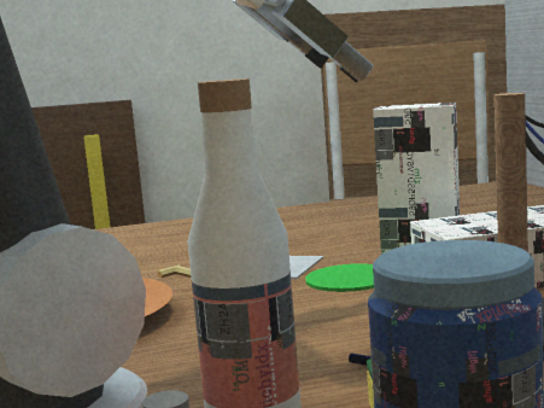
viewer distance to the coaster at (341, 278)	88.7 centimeters.
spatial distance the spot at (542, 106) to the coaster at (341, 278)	61.4 centimeters.
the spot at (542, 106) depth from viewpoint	132.1 centimeters.
